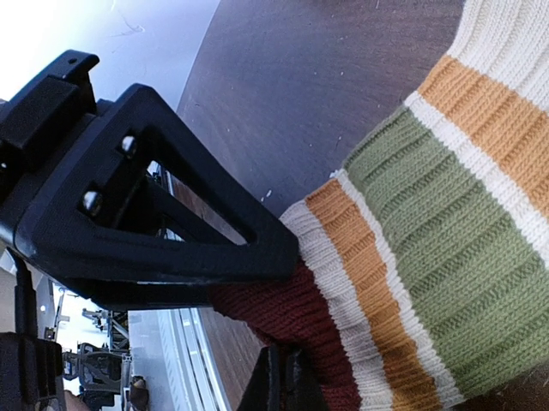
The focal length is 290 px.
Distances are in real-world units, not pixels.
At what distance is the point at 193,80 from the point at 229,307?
1.477 feet

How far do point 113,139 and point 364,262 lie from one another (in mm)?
85

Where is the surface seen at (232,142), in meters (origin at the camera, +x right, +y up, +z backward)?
(-0.037, 0.048, -0.223)

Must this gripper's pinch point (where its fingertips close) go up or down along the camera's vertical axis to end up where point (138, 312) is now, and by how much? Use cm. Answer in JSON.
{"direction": "down", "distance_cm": 16.7}

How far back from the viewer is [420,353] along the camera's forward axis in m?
0.063

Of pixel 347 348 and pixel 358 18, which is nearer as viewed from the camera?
pixel 347 348

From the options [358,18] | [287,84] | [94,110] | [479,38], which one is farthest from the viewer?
[287,84]

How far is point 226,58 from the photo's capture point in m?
0.303

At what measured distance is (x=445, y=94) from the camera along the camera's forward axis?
0.071m

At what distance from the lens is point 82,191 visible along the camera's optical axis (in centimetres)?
6.4

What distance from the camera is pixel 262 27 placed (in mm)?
221

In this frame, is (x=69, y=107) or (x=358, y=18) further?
(x=358, y=18)

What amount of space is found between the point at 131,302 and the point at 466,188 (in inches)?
4.90

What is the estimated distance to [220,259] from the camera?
82 mm

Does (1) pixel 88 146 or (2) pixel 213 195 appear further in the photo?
(2) pixel 213 195

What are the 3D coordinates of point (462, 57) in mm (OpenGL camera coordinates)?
(55, 44, -67)

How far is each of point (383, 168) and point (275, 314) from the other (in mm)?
60

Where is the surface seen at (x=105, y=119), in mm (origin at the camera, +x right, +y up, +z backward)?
(-53, 26, -76)

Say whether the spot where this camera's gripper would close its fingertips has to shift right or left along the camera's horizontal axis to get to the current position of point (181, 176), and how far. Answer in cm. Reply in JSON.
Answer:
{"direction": "left", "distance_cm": 3.5}

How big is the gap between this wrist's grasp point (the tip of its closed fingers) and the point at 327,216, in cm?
5.3

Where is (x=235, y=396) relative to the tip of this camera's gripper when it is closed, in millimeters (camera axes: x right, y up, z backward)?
(-28, -63, -58)

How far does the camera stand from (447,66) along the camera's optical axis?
7.1 centimetres

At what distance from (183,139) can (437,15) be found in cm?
10.0

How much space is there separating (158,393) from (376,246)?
15.11 inches

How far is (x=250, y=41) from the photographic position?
0.790 feet

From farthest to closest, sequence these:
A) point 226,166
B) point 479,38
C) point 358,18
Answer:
point 226,166, point 358,18, point 479,38

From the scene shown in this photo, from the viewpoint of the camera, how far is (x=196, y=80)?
1.405 feet
